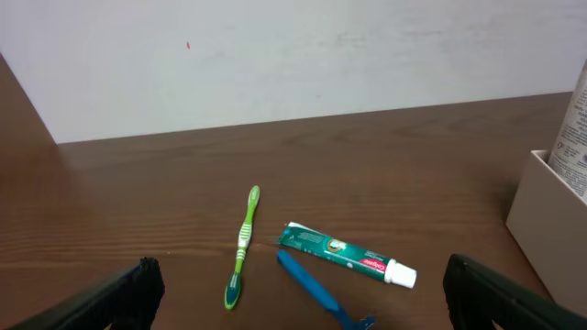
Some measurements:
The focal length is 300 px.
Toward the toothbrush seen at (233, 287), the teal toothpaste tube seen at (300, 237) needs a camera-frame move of 6.3 centimeters left, 3.6 centimeters down and 4.1 centimeters back.
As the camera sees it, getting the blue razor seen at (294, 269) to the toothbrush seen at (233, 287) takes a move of 5.7 centimeters left, 1.5 centimeters down and 0.6 centimeters back.
